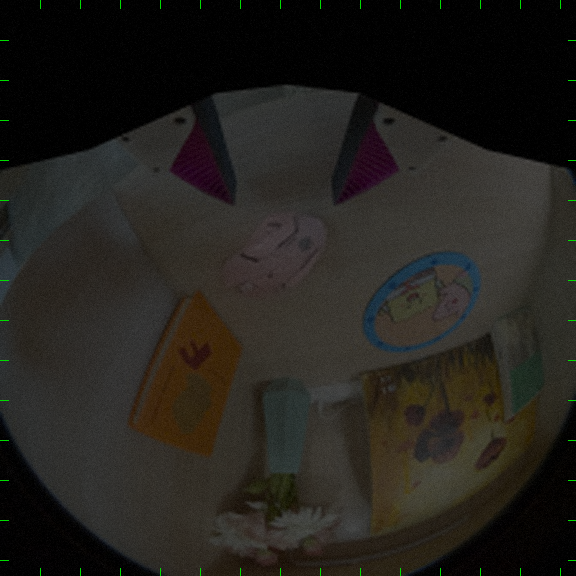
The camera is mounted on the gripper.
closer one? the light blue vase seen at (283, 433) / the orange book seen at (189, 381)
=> the orange book
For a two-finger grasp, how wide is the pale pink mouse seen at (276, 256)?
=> 2.5 inches
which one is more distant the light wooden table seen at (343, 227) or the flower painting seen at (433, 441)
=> the flower painting
